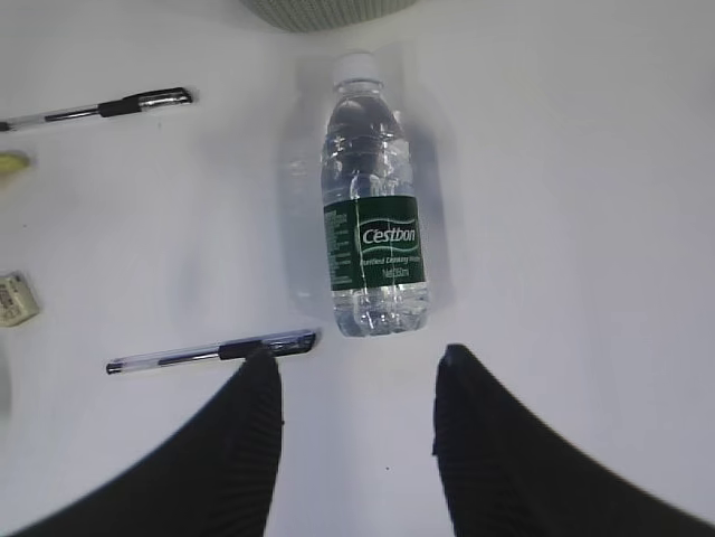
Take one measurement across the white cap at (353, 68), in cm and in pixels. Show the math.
Physical size ≈ 2.8 cm
Edges: (333, 70), (376, 66)
Apparent size = √((376 - 333)² + (70 - 66)²) = 43 px
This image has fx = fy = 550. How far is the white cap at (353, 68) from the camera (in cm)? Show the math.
Depth = focal length × physical size / apparent size = 550 × 2.8 / 43 = 35.8 cm
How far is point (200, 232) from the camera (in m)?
0.394
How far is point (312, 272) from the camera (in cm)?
38.4
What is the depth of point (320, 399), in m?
0.379
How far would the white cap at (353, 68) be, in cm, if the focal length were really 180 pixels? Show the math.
Depth = focal length × physical size / apparent size = 180 × 2.8 / 43 = 11.7 cm
